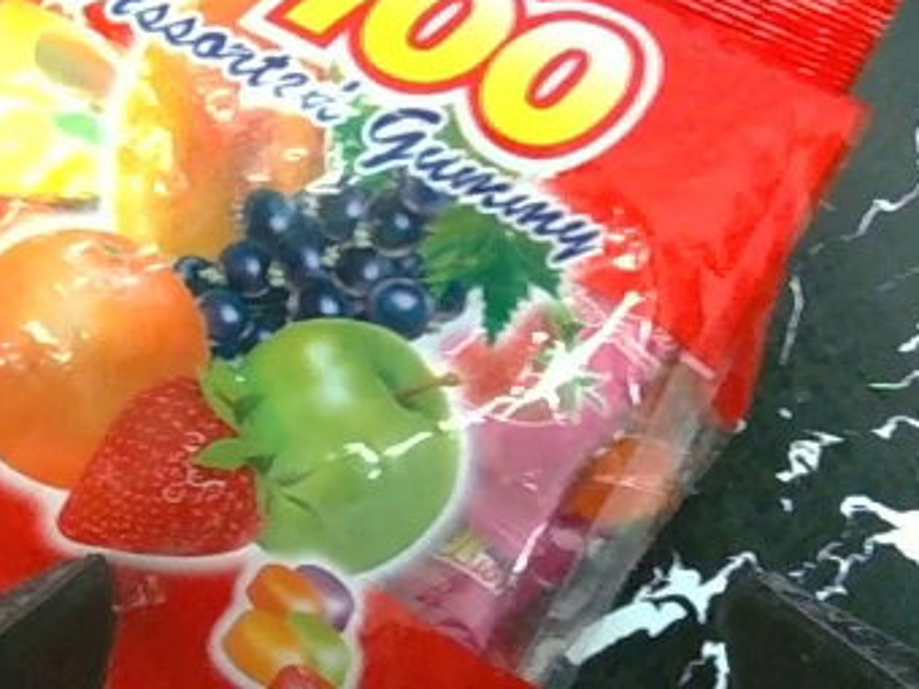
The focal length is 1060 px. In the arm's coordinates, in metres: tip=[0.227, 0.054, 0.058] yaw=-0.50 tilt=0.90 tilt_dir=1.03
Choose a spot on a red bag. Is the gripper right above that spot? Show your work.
Red bag: at (239, 368)
Where the gripper would land: (420, 597)
Gap right in the picture ≈ -0.025 m
Gap up in the picture ≈ 0.031 m
Picture right, in the arm's axes = (cos(yaw), sin(yaw)) = (cos(-0.50), sin(-0.50)) = (0.878, -0.479)
Picture up, in the arm's axes = (-sin(yaw), cos(yaw)) = (0.479, 0.878)
Move = gap right × picture right + gap up × picture up = -0.025 × (0.878, -0.479) + 0.031 × (0.479, 0.878) = (-0.007, 0.039) m
Target = tip + move = (0.227, 0.054) + (-0.007, 0.039) = (0.220, 0.093) m
Length of the move = √((-0.007)² + 0.039²) = 0.040 m
Lined up (within 0.02 m)? 0.040 ≥ 0.02, so no
